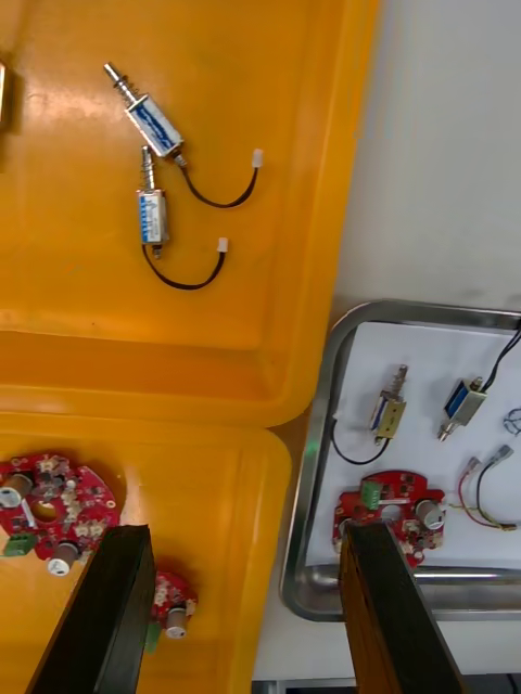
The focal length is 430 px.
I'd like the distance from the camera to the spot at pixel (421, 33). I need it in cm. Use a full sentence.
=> The spot at pixel (421, 33) appears at a camera distance of 24.0 cm.
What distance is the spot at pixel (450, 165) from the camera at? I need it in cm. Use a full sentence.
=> The range from the camera to the spot at pixel (450, 165) is 26.4 cm.
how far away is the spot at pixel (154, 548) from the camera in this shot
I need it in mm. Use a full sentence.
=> The spot at pixel (154, 548) appears at a camera distance of 327 mm.
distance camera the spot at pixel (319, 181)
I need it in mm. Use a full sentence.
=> The camera is separated from the spot at pixel (319, 181) by 196 mm.
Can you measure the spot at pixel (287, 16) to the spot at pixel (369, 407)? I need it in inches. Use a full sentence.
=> The distance from the spot at pixel (287, 16) to the spot at pixel (369, 407) is 9.7 in.
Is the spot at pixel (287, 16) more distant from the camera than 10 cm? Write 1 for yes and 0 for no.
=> 1
